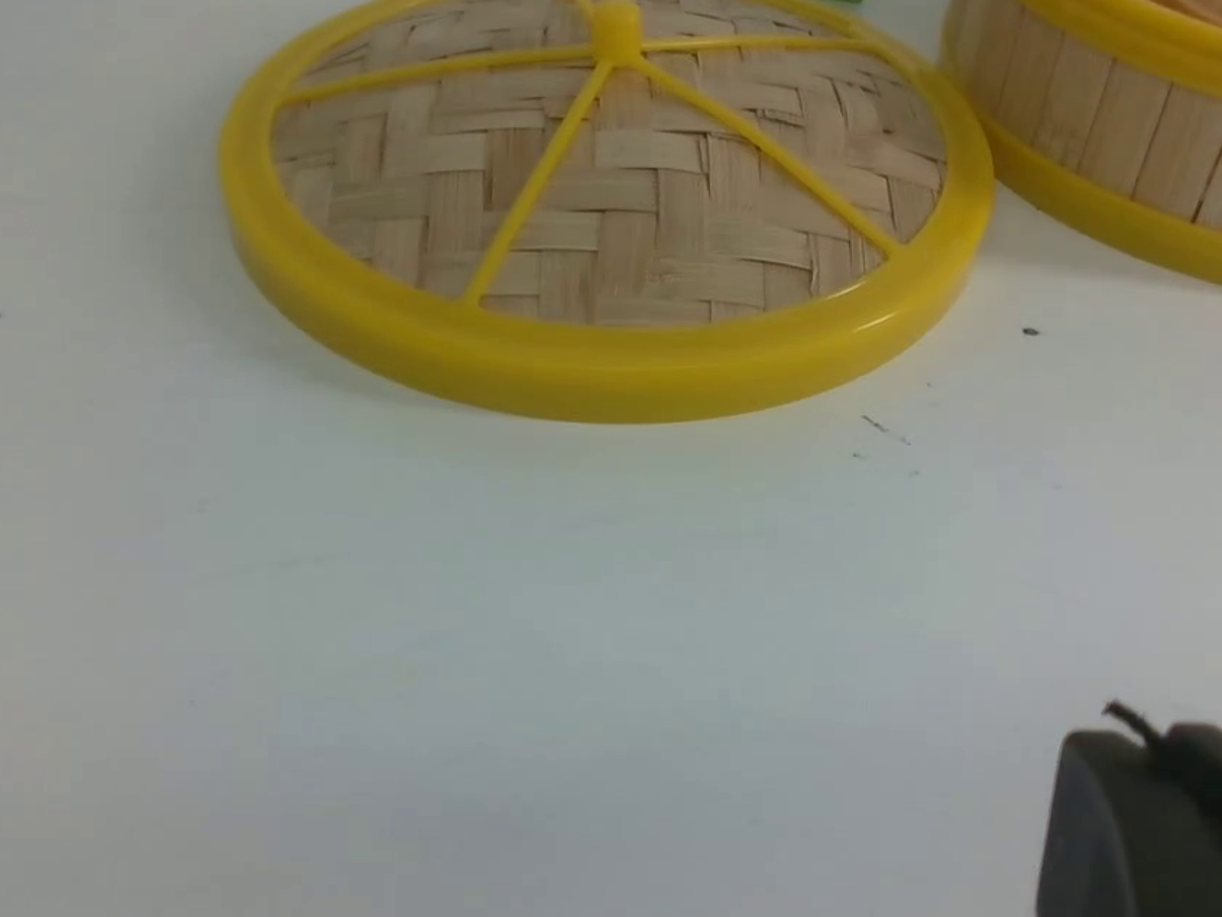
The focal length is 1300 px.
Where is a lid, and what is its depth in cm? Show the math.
Position in the image: (609, 185)
Endpoints: (227, 195), (989, 195)
Size in the image = 989 - 227 = 762 px
Actual size ≈ 21.2 cm
Distance from the camera = focal length * actual size / size in the image = 1300 * 21.2 / 762 = 36.2 cm
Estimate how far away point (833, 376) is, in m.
0.33
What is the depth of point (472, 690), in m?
0.26
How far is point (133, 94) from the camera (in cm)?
42.2
